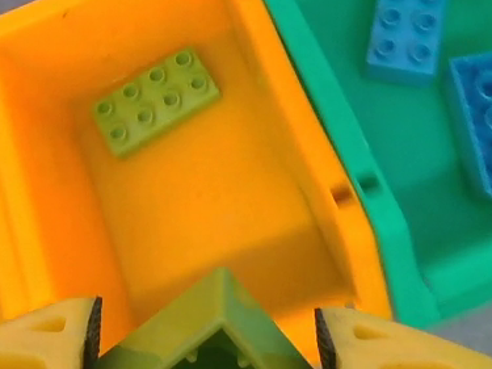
### Suppose the blue brick at column 403, row 54 gets nudged to the left in the picture; would it end up more centred?
Yes.

### If the blue brick at column 403, row 54 were turned to face away from the lime green brick at column 176, row 88, which way would it face in the image, left or right?
Right.

